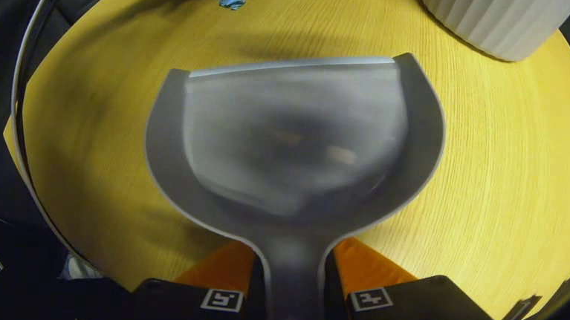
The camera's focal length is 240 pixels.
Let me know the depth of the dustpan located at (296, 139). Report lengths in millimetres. Approx. 162 millimetres.
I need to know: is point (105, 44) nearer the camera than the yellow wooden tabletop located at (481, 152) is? Nope.
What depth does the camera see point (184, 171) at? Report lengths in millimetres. Approx. 156 millimetres.
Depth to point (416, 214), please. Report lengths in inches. Approx. 5.3 inches.
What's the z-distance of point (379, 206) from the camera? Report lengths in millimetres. Approx. 127 millimetres.
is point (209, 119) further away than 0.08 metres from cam Yep.
